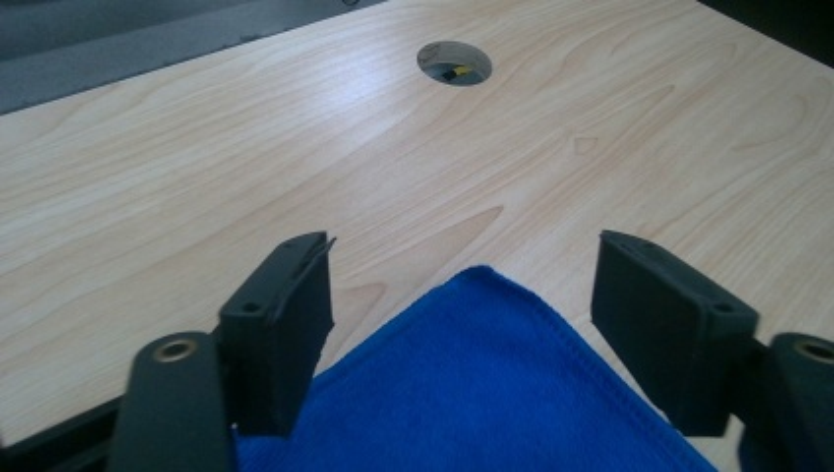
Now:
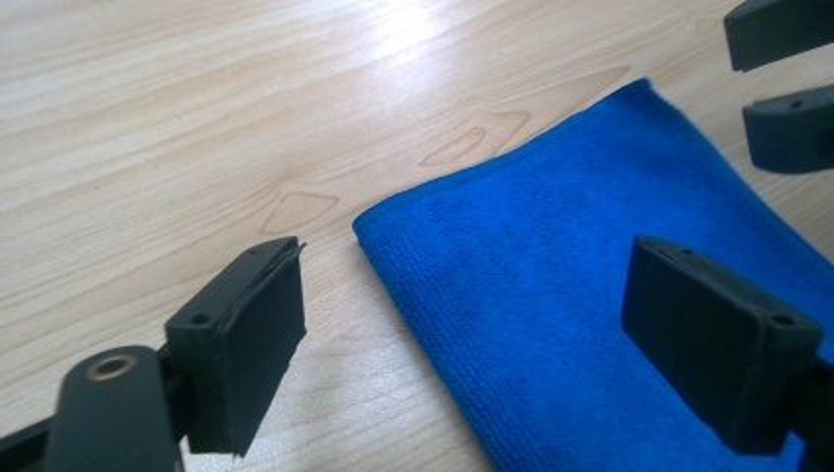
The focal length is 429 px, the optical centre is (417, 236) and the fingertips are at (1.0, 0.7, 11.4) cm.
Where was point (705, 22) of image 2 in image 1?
[583, 141]
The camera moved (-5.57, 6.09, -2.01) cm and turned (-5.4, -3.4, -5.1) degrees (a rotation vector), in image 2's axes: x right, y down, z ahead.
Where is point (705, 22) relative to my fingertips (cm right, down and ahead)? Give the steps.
Match in image 1: (583, 141)
Lens distortion: small
Corrected for the turn = (583, 141) rotated by (5.4, 3.4, 5.1) degrees = (628, 112)
Disparity in y = 112 - 22 = 90 px
Pixels from centre = 112 - 236 = -124 px
Depth = (focal length * move down - pixels from centre * move ahead) / disparity = (429 * 6.09 - (-124) * (-2.01)) / 90 = (2612.61 - 249.24) / 90 = 2363.37 / 90 = 26.3 cm
Right of the camera: about 17.9 cm
Down from the camera: about -13.3 cm
Offset = (right, down, depth) - fingertips = (17.9, -13.3, 26.3) - (1.0, 0.7, 11.4) = (16.9, -14.0, 14.9) cm
If I closed now, would that point be between the fingertips? no
